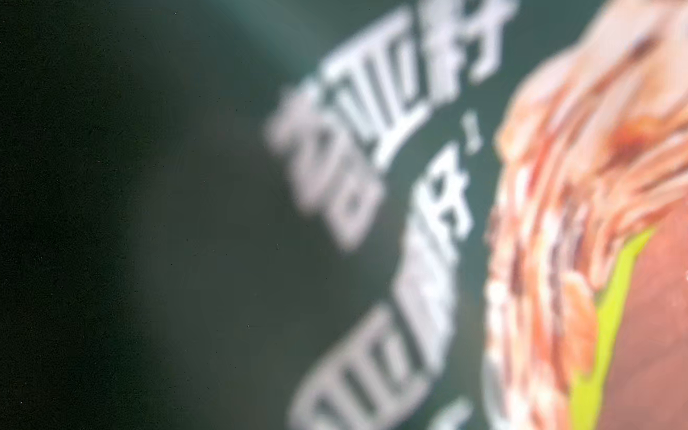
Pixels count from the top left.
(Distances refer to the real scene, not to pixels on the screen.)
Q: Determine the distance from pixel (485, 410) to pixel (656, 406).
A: approx. 0.104 m
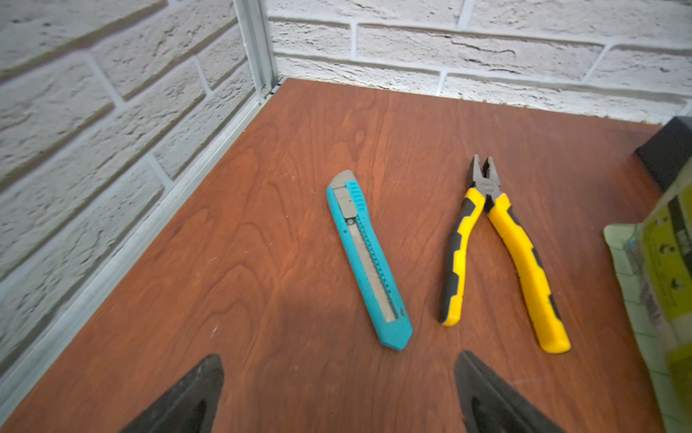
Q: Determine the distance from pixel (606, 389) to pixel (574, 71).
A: approx. 0.374 m
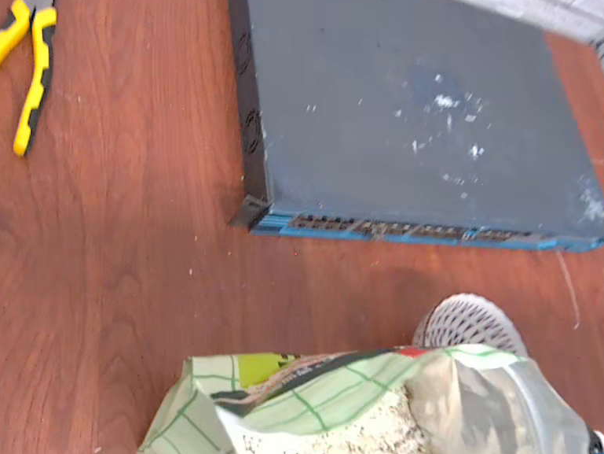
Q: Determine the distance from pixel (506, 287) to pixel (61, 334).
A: approx. 0.423 m
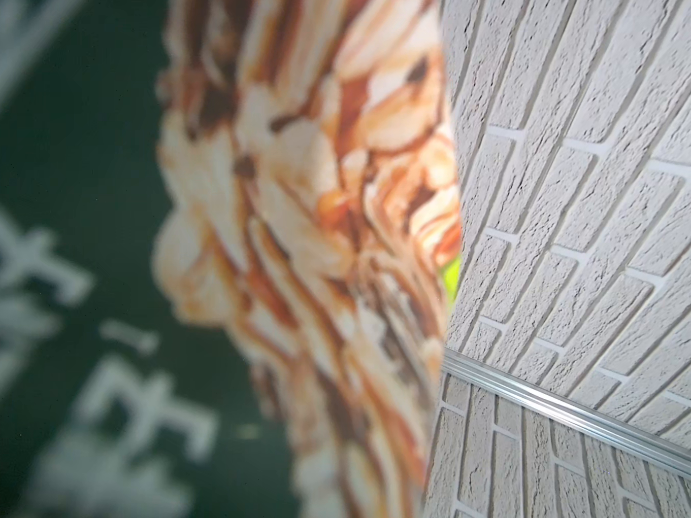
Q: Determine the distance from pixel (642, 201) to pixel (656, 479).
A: approx. 0.460 m
